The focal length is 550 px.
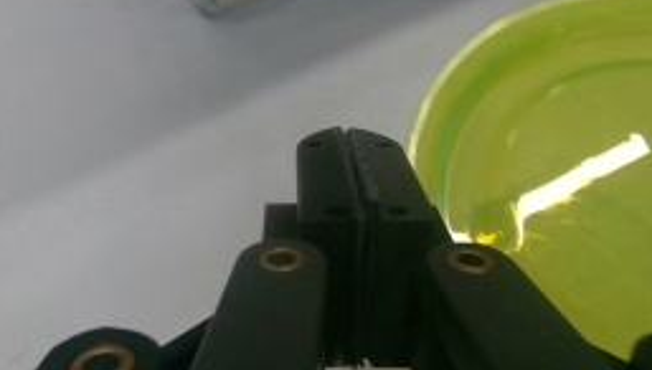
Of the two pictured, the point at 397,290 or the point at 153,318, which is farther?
the point at 153,318

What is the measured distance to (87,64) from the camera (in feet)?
0.68

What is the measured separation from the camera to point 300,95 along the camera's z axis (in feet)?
0.64

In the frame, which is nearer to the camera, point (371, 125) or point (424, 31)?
point (371, 125)

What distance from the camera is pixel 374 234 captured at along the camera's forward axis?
87 mm

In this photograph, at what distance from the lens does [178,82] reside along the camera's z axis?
200 millimetres

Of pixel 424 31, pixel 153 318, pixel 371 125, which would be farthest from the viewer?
pixel 424 31

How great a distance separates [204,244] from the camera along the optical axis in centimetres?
16.8

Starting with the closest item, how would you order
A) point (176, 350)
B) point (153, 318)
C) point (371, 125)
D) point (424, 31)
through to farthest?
point (176, 350) < point (153, 318) < point (371, 125) < point (424, 31)

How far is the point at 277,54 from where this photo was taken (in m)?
0.20

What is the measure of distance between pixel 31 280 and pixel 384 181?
0.12 metres

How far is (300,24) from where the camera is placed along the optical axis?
21.2 centimetres

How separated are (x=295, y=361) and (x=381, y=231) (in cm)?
3.1

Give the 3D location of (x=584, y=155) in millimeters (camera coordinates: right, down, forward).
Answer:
(78, -9, 168)

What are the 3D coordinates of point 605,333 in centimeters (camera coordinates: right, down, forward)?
(7.0, 3.7, 13.9)

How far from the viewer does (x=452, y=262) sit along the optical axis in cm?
7.9

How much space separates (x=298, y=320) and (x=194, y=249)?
0.11 metres

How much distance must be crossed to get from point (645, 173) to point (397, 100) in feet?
0.26

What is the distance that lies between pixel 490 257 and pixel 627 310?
84mm

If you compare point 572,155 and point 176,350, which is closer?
point 176,350

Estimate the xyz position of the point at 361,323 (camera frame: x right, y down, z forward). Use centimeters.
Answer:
(0.6, 2.2, 8.7)

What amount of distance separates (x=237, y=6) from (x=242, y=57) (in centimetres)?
2.5

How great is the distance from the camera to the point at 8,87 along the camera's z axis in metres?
0.20
